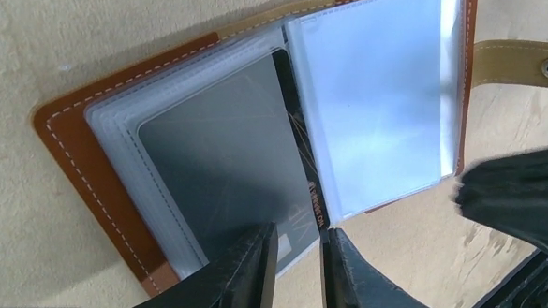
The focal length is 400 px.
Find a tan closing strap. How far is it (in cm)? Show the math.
Position in the image: (542, 65)
Edge pixels: (527, 85), (528, 41)
Apparent size = √((528 - 527)² + (85 - 41)²) = 44 px
True size ≈ 2.1 cm
Depth = focal length × true size / apparent size = 400 × 2.1 / 44 = 19.1 cm
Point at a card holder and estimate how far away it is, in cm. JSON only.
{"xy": [77, 149], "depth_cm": 11.2}
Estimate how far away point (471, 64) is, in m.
0.211
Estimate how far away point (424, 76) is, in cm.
16.3
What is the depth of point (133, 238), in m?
0.131
